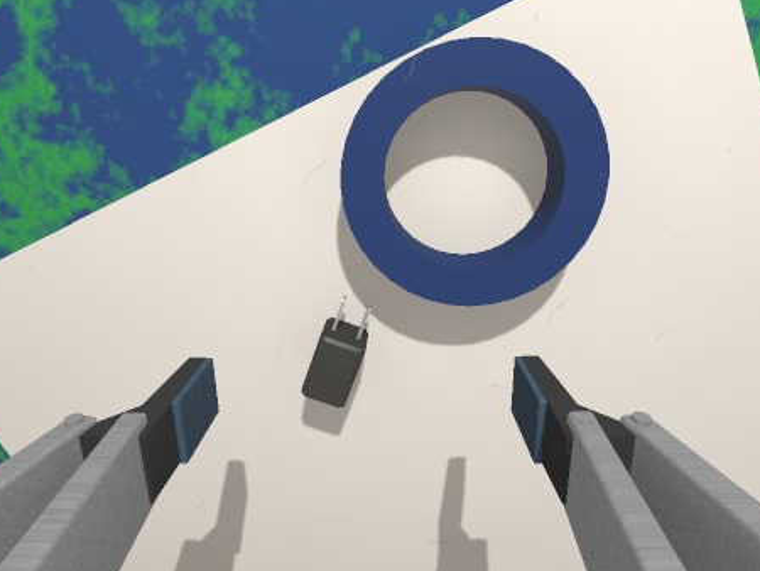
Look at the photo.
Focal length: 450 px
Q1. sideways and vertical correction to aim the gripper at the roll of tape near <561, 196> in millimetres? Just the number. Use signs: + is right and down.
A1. [81, -60]

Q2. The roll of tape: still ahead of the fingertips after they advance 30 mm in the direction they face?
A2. Yep

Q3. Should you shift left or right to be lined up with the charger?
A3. left

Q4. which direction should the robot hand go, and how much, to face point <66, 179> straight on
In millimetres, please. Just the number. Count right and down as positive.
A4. [-150, -64]

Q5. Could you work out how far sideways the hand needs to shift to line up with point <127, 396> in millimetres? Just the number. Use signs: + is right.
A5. -136

